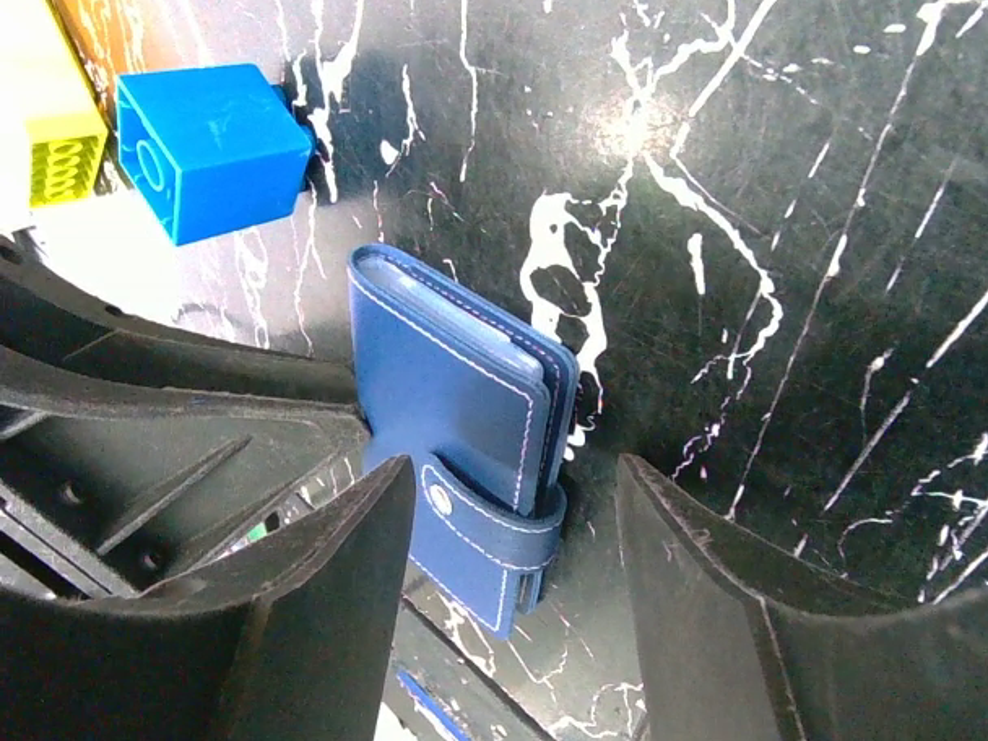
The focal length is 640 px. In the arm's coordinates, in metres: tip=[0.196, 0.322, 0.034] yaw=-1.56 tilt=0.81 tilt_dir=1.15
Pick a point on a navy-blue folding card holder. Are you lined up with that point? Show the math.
Navy-blue folding card holder: at (463, 389)
Going straight down, the gripper lands at: (534, 458)
Gap right in the image ~ -0.022 m
Gap up in the image ~ 0.011 m
Image right, in the arm's axes = (cos(yaw), sin(yaw)) = (cos(-1.56), sin(-1.56)) = (0.011, -1.000)
Image up, in the arm's axes = (-sin(yaw), cos(yaw)) = (1.000, 0.011)
Move = gap right * image right + gap up * image up = -0.022 * (0.011, -1.000) + 0.011 * (1.000, 0.011) = (0.011, 0.022) m
Goal = tip + move = (0.196, 0.322) + (0.011, 0.022) = (0.207, 0.344) m
Length of the move = sqrt(0.011**2 + 0.022**2) = 0.025 m
Lined up (within 0.02 m)? 0.025 >= 0.02, so no
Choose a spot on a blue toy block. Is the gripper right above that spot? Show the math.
Blue toy block: at (215, 151)
Going straight down, the gripper lands at: (534, 458)
Gap right in the image ~ -0.093 m
Gap up in the image ~ 0.061 m
Image right, in the arm's axes = (cos(yaw), sin(yaw)) = (cos(-1.56), sin(-1.56)) = (0.011, -1.000)
Image up, in the arm's axes = (-sin(yaw), cos(yaw)) = (1.000, 0.011)
Move = gap right * image right + gap up * image up = -0.093 * (0.011, -1.000) + 0.061 * (1.000, 0.011) = (0.060, 0.094) m
Goal = tip + move = (0.196, 0.322) + (0.060, 0.094) = (0.256, 0.416) m
Length of the move = sqrt(0.060**2 + 0.094**2) = 0.112 m
Lined up (within 0.02 m)? 0.112 >= 0.02, so no
